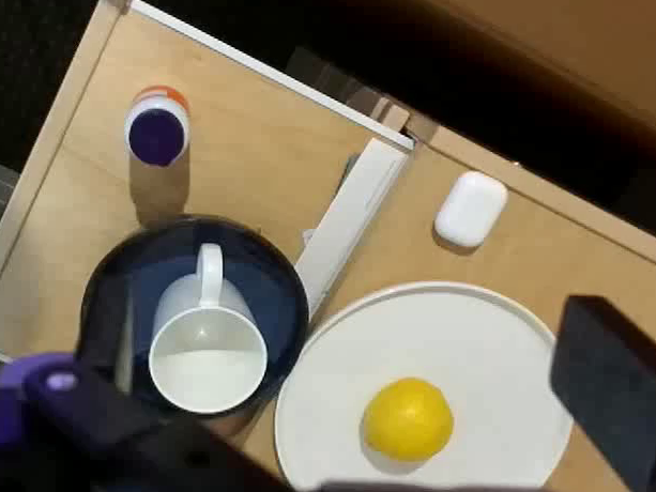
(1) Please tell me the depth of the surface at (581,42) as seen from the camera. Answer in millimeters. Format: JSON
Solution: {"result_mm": 797}
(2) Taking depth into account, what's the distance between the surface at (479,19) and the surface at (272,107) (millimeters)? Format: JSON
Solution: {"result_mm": 241}
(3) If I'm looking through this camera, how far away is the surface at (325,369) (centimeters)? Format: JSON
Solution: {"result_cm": 69.8}
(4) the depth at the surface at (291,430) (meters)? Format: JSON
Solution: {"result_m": 0.712}
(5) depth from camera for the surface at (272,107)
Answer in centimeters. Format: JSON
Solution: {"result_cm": 66.0}
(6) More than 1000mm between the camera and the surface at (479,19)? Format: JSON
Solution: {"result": false}
